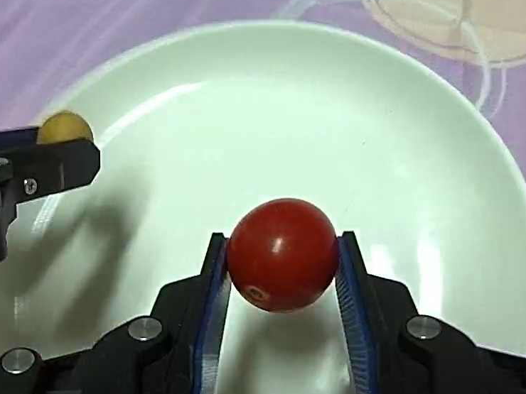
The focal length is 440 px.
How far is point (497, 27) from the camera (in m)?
0.254
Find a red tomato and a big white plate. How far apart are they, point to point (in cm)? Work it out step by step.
Red tomato: at (282, 256), depth ≈ 10.8 cm
Big white plate: at (215, 122), depth ≈ 23.1 cm
Gap in the image plane ≈ 5.3 cm
Depth gap = 23.1 - 10.8 = 12.3 cm
Distance = √(gap in the image plane² + depth gap²) = √(5.3² + 12.3²) = 13.4 cm
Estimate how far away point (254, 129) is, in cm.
22.6
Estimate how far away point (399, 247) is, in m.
0.180
